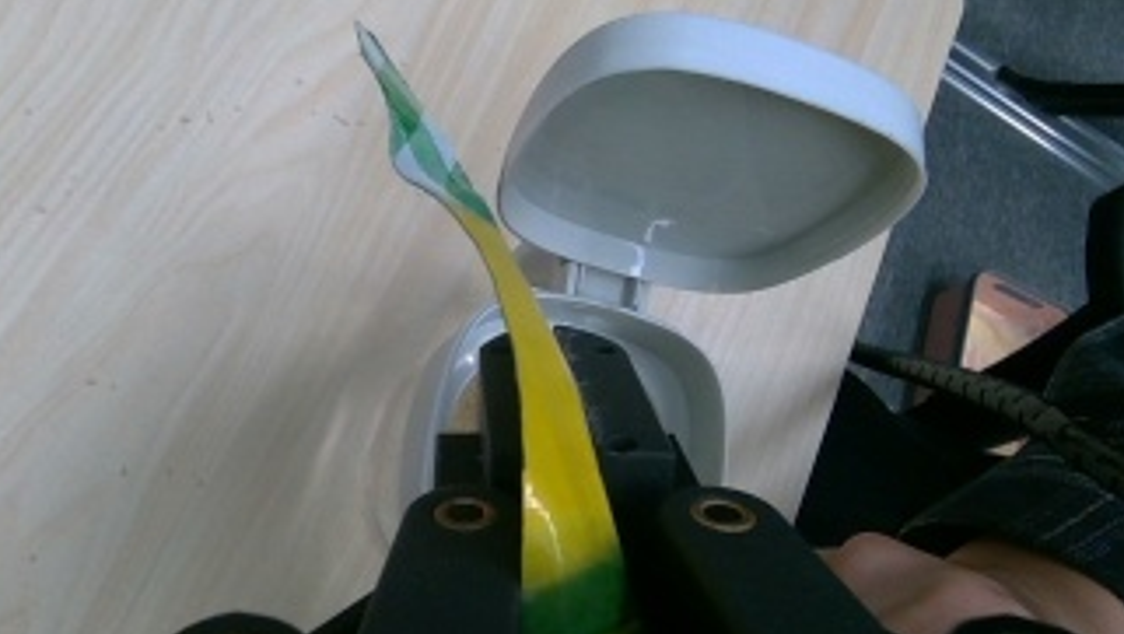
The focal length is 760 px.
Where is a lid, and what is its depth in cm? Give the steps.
Position in the image: (712, 159)
Edge pixels: (525, 110), (909, 206)
Span in the image = √((909 − 525)² + (206 − 110)²) = 396 px
True span ≈ 7.3 cm
Distance from the camera = focal length × true span / span in the image = 760 × 7.3 / 396 = 14.0 cm
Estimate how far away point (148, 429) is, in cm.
25.6
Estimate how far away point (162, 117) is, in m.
0.28
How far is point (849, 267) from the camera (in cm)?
33.7
